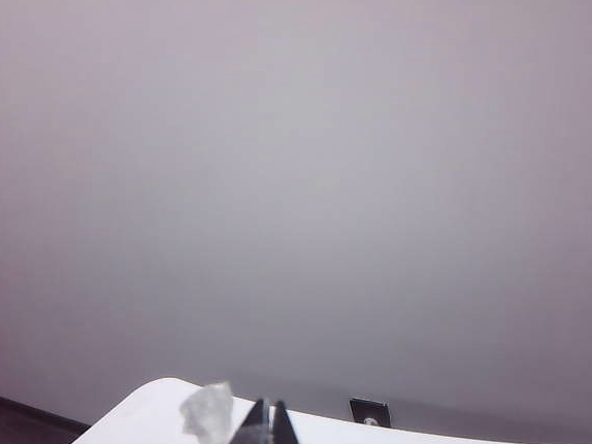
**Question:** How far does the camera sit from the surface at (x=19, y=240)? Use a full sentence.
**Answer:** The depth of the surface at (x=19, y=240) is 140.6 centimeters.

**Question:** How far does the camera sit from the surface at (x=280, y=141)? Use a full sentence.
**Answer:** The depth of the surface at (x=280, y=141) is 87.3 centimeters.

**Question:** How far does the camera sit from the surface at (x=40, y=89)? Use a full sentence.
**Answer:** The depth of the surface at (x=40, y=89) is 109.0 centimeters.

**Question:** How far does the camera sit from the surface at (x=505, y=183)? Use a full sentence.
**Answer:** The depth of the surface at (x=505, y=183) is 71.4 centimeters.

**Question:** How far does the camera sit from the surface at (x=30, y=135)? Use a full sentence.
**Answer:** The depth of the surface at (x=30, y=135) is 117.5 centimeters.

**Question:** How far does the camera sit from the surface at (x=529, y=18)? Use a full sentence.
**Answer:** The depth of the surface at (x=529, y=18) is 62.4 centimeters.

